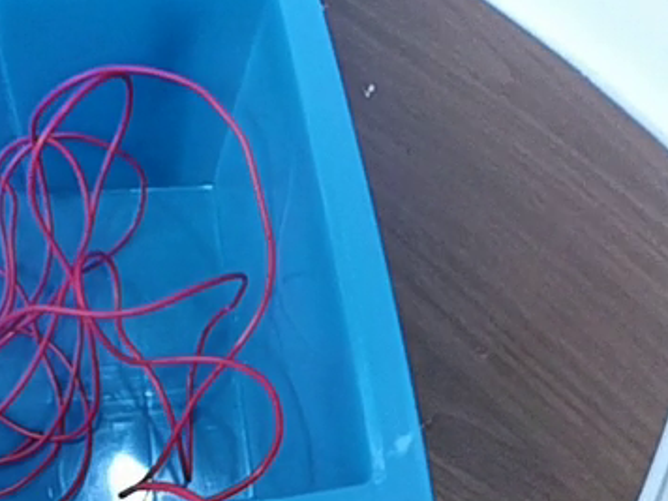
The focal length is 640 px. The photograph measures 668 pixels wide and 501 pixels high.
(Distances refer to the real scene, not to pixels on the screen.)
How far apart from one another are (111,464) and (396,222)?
15.7cm

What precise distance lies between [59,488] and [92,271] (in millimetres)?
81

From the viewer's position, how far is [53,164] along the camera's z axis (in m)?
0.215

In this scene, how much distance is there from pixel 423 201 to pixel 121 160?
0.447 feet

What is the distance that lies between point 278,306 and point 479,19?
0.270 metres

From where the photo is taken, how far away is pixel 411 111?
0.313m

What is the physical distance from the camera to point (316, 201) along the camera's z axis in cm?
14.2

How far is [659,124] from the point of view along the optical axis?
0.407 m

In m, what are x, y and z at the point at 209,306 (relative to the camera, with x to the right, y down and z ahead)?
(-0.046, 0.021, 0.233)

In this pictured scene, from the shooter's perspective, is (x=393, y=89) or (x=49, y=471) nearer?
(x=49, y=471)

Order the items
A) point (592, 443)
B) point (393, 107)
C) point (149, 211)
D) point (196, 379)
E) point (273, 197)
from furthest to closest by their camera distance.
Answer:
point (393, 107) > point (592, 443) > point (149, 211) > point (196, 379) > point (273, 197)

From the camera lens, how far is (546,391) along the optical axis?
269 millimetres

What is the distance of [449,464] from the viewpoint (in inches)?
9.48

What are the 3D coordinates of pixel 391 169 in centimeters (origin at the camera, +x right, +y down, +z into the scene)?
(2.7, -3.7, 29.3)

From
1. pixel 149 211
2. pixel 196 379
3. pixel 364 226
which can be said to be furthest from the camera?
pixel 149 211

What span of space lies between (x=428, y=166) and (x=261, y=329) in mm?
145

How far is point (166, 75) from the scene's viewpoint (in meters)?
0.183

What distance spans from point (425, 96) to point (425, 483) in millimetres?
241

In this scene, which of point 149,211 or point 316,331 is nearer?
point 316,331

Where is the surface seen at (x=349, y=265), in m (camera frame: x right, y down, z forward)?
(0.003, 0.003, 0.133)

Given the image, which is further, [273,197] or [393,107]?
[393,107]

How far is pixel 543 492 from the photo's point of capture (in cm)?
24.8

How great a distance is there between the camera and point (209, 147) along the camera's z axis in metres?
0.231
